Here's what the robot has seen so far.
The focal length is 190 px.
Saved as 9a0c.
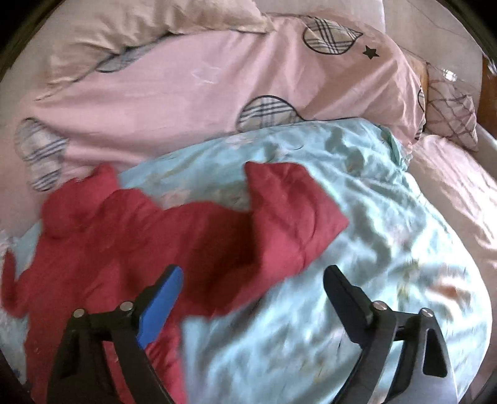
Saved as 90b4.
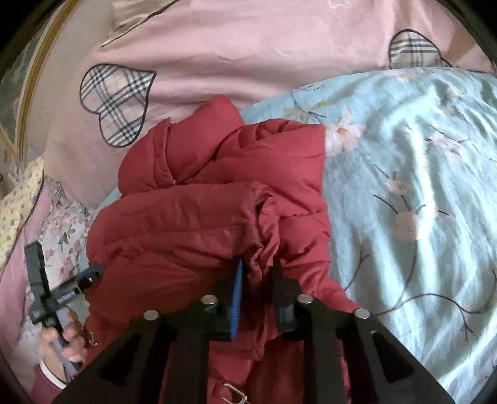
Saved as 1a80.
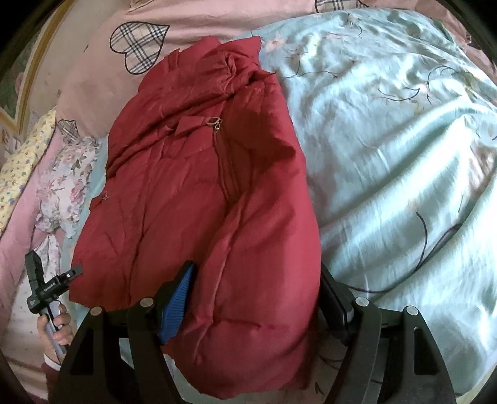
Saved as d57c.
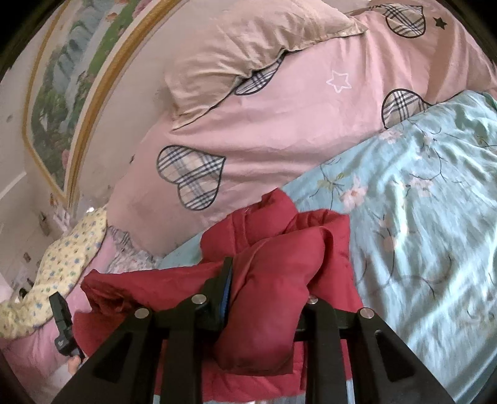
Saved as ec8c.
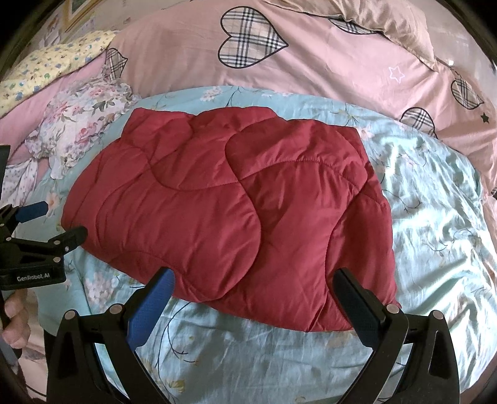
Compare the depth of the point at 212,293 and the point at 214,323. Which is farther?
the point at 214,323

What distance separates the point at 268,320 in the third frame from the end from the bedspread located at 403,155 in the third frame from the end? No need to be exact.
approx. 0.15 m

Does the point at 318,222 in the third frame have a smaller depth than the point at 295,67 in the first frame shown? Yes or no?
yes

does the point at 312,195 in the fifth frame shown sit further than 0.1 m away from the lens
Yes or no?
yes

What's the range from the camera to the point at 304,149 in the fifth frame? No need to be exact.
approx. 0.23 m

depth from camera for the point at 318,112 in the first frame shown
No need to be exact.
approx. 0.42 m

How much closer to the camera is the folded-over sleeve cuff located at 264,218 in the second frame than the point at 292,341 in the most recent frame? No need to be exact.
0.05 m

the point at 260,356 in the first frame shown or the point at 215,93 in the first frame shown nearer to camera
the point at 260,356 in the first frame shown

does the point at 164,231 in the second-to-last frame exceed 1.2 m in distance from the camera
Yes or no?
no

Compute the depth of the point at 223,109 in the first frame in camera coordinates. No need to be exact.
approx. 0.39 m

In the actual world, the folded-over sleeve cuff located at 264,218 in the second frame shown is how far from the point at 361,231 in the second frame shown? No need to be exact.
approx. 0.09 m

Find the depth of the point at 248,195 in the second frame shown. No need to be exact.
approx. 0.13 m

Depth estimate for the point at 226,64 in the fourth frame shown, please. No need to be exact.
approx. 0.35 m

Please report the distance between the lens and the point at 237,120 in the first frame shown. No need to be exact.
approx. 0.42 m

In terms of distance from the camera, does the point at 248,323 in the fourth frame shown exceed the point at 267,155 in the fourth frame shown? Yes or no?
no

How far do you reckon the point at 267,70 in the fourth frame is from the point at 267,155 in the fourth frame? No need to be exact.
approx. 0.22 m

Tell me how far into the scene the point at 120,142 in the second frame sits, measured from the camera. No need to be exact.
approx. 0.33 m

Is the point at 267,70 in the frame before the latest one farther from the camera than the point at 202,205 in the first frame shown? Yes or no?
yes

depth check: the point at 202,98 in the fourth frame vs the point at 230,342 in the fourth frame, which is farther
the point at 202,98 in the fourth frame

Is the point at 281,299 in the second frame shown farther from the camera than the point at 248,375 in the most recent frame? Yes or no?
no

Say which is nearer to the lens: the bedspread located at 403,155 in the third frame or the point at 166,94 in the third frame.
the bedspread located at 403,155 in the third frame

